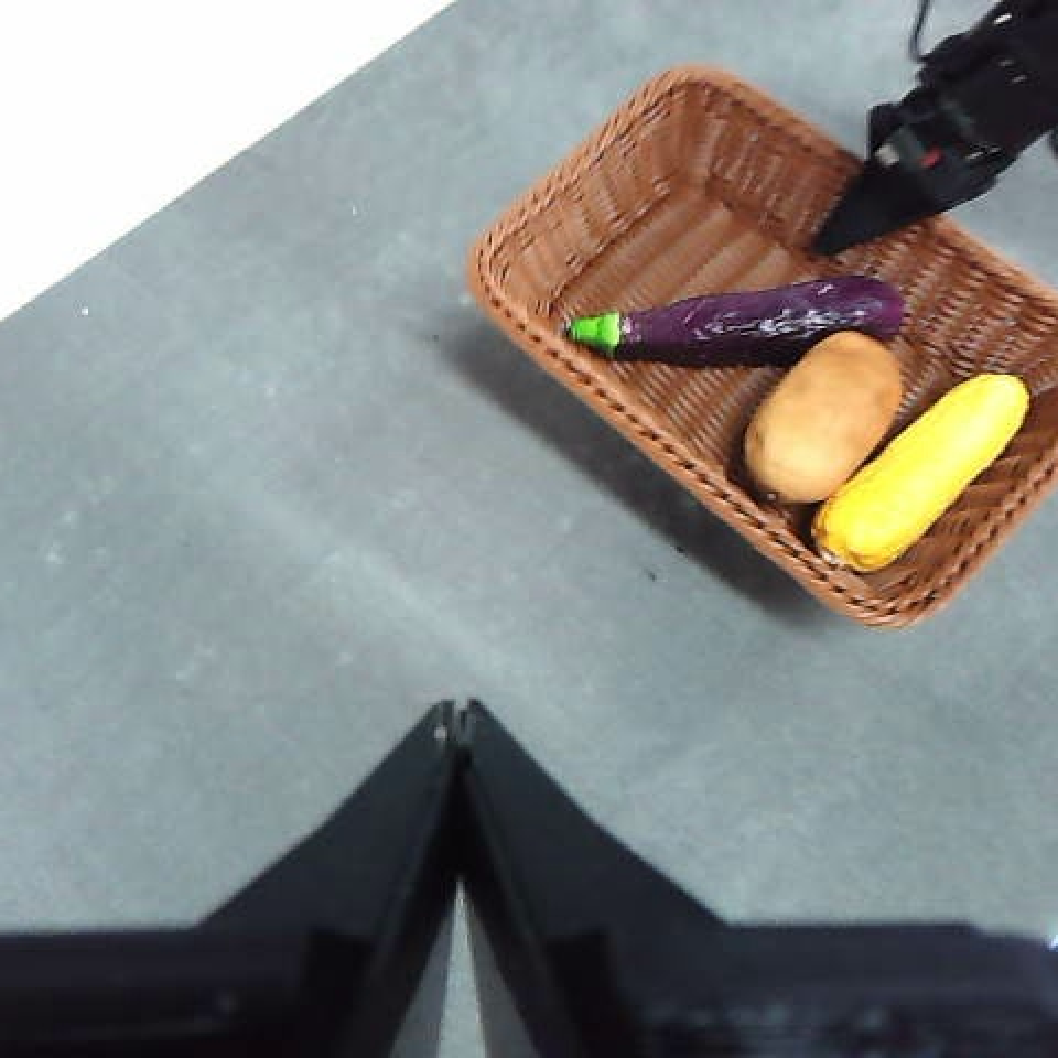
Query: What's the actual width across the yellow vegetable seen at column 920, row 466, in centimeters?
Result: 4.5 cm
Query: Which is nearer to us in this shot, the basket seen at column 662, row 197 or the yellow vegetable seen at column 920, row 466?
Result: the yellow vegetable
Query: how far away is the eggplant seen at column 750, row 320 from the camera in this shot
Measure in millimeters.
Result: 572 mm
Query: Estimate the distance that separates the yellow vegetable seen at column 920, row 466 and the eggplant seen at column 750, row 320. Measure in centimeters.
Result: 12.5 cm
